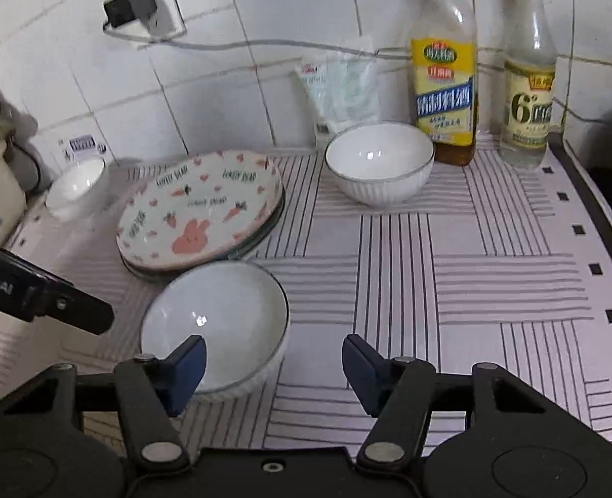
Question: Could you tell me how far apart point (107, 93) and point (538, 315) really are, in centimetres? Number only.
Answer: 63.5

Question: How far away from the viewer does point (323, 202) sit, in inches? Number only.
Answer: 16.6

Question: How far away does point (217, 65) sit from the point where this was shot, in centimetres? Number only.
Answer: 46.7

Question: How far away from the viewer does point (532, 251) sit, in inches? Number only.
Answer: 12.7

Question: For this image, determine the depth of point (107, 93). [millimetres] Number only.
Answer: 506

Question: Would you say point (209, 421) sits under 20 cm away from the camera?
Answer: no

